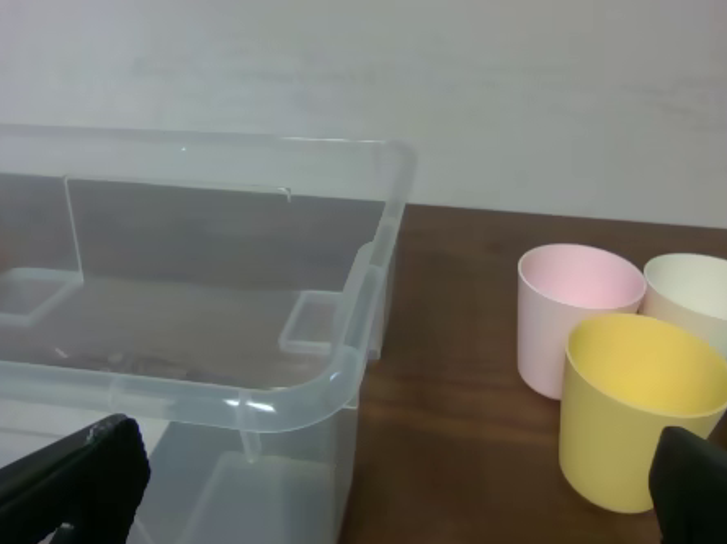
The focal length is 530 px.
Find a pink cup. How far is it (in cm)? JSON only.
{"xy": [582, 283], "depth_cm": 35.2}
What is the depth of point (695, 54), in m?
0.491
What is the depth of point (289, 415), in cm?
15.7
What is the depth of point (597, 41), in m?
0.491
